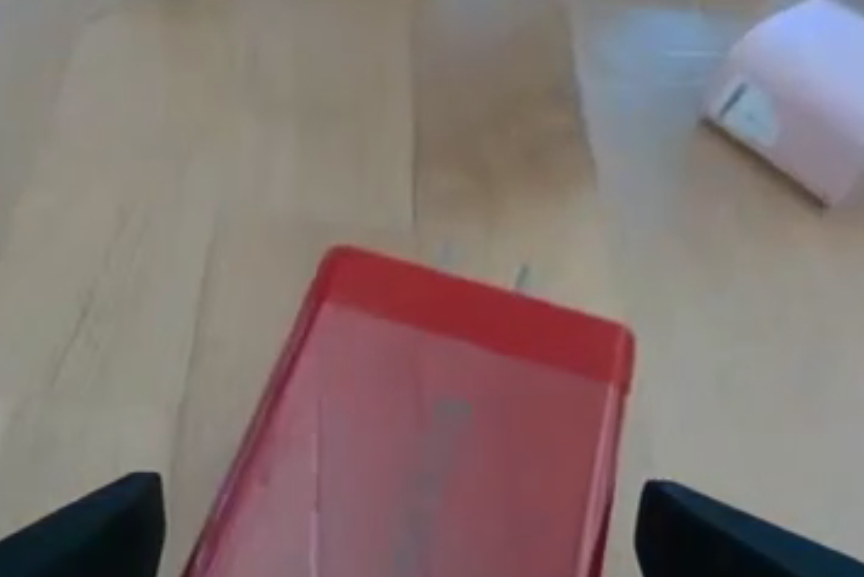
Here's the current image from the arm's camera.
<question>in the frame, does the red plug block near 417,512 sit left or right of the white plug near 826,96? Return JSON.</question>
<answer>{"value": "left"}</answer>
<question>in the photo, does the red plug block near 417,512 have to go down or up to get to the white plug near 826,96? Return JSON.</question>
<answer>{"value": "up"}</answer>
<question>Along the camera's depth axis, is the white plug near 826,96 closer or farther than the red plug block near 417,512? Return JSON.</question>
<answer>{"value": "farther"}</answer>
